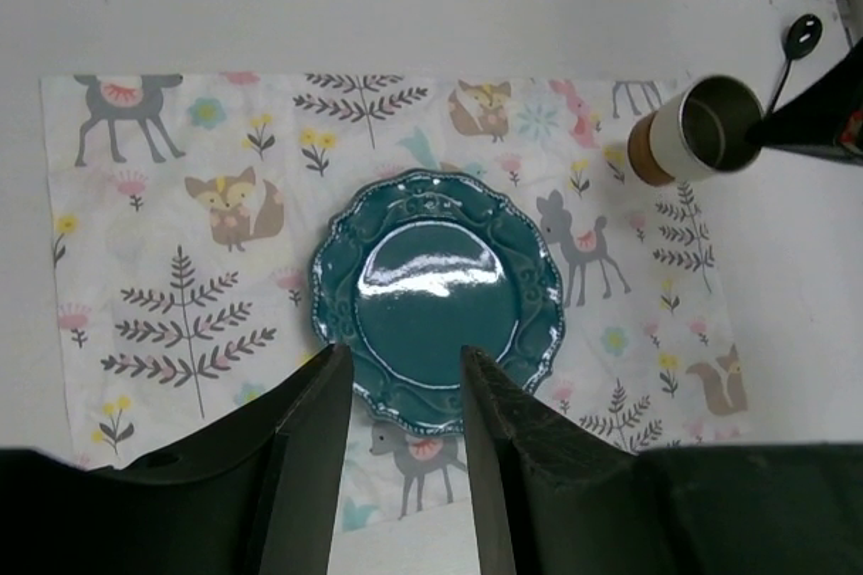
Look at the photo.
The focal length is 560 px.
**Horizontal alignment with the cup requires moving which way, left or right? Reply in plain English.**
In this image, the cup sits on the gripper's right.

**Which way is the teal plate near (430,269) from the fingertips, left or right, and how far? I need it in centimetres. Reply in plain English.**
The TCP must translate sideways to align with the teal plate, by 1.2 centimeters right.

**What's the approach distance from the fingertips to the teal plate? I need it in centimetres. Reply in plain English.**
The approach depth from the fingertips to the teal plate is about 21.0 centimeters.

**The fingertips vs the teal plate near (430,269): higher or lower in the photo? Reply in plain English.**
The fingertips are lower in the photo.

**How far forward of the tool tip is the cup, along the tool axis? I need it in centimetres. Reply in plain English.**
The remaining forward travel before the fingers are even with the cup is 30.1 centimeters.

